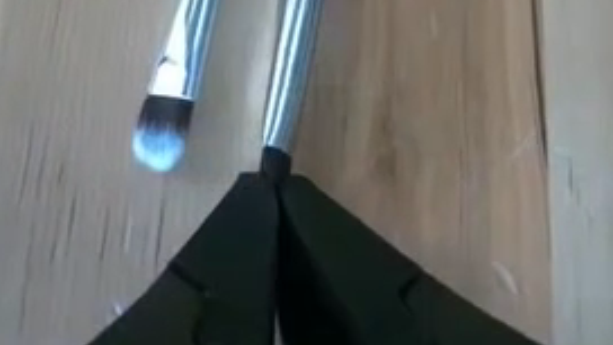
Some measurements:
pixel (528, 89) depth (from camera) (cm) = 12.2
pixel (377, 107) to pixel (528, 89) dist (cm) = 2.5
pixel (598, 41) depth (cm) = 12.5
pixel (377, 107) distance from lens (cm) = 11.6
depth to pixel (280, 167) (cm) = 11.0
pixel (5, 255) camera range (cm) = 10.3
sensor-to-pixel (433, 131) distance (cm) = 11.8
